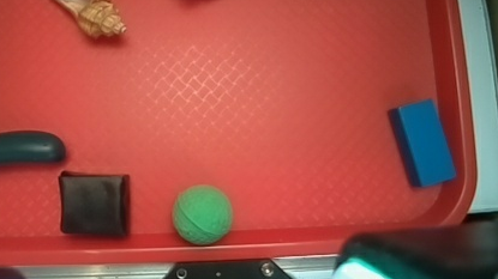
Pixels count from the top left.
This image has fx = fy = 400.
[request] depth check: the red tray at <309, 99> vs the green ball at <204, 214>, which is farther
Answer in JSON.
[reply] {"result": "red tray"}
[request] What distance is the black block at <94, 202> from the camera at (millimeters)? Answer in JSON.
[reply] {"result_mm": 265}
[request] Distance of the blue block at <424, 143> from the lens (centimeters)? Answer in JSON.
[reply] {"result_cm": 27.9}
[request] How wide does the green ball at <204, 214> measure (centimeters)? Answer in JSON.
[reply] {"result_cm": 3.8}
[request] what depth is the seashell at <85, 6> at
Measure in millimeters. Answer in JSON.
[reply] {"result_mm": 272}
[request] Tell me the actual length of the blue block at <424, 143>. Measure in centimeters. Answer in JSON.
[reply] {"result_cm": 6.0}
